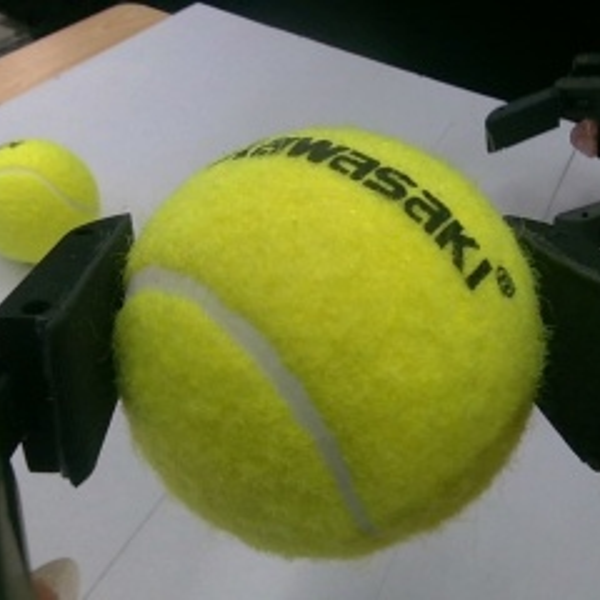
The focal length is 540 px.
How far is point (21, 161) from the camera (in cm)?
26.8
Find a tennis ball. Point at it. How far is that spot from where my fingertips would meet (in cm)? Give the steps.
Where the fingertips would meet: pixel (303, 276), depth ≈ 10.8 cm
Tennis ball: pixel (328, 341), depth ≈ 5.5 cm
Forward = object depth - fingertip depth = 5.5 - 10.8 = -5.3 cm
Right of the fingertips ≈ 0.0 cm
Down from the fingertips ≈ 0.9 cm
Total distance = sqrt(forward^2 + right^2 + down^2) = sqrt((-5.3)^2 + 0.0^2 + 0.9^2) = 5.4 cm
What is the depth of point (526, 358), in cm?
6.6
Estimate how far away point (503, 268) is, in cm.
6.3
